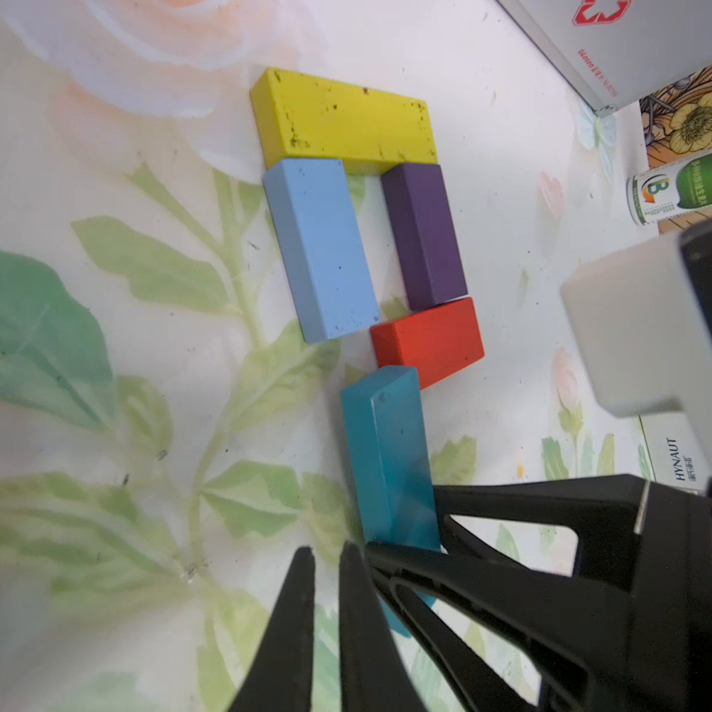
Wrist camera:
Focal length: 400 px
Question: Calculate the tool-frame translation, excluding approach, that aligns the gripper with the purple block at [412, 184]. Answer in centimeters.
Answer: To line the gripper up with the purple block at [412, 184] in its own frame, it should move 3.7 centimeters to the right and 6.7 centimeters up.

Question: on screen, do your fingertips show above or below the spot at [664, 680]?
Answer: In the image, the fingertips are above the spot at [664, 680].

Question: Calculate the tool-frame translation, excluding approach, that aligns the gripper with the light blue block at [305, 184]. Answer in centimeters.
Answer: Go 0.9 centimeters to the left and 7.2 centimeters up.

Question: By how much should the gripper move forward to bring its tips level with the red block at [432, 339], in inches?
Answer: Approx. 3.8 inches.

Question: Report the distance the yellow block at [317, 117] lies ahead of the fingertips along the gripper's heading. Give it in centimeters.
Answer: 10.7 centimeters or so.

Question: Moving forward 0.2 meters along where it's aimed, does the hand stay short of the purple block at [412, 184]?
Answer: no

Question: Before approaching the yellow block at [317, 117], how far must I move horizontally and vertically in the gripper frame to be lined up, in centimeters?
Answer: The sideways and vertical offset from the gripper's axis to the yellow block at [317, 117] is 0.5 centimeters to the left and 9.2 centimeters up.

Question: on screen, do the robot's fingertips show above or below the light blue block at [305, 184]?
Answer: In the photo, the robot's fingertips are below the light blue block at [305, 184].

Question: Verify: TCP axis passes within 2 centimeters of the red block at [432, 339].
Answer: no

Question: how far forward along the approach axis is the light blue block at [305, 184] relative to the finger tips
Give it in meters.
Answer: 0.089 meters along the approach axis.

